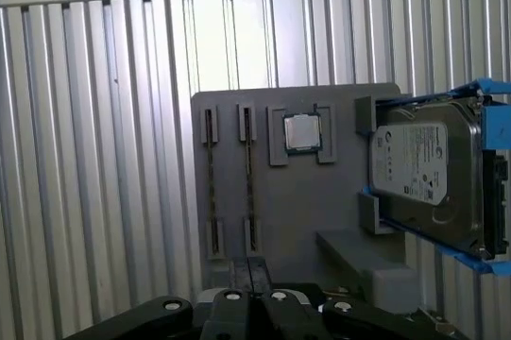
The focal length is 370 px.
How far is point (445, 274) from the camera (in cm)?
38.3
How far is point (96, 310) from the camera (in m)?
0.376
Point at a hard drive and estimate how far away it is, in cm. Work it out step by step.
Pixel: (437, 177)
Edges: (437, 242), (441, 96)
Apparent size = √((441 − 437)² + (242 − 96)²) = 146 px
Physical size ≈ 10.4 cm
Depth = focal length × physical size / apparent size = 370 × 10.4 / 146 = 26.4 cm
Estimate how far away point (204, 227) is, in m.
0.367
